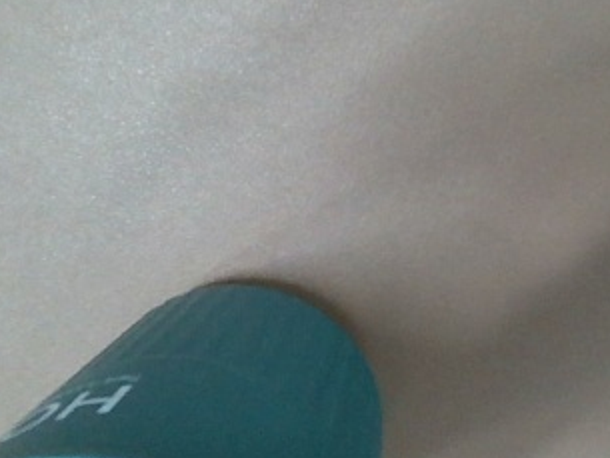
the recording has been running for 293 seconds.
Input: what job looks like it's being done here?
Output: it's hard to say from this close-up, but it may involve handling the object against the pale surface.
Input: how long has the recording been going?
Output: it's been running for 293 seconds.
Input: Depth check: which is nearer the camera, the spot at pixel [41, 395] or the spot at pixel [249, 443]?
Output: The spot at pixel [249, 443].
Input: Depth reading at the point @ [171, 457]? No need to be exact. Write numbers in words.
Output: One hundred twenty millimetres.
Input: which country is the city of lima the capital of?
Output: lima is the capital of peru.
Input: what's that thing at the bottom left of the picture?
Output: it's a rounded, dark teal object with some white lettering on it, but i can't tell exactly what it is.
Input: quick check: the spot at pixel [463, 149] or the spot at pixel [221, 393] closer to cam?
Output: The spot at pixel [221, 393].
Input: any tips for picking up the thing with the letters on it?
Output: grip its sides gently
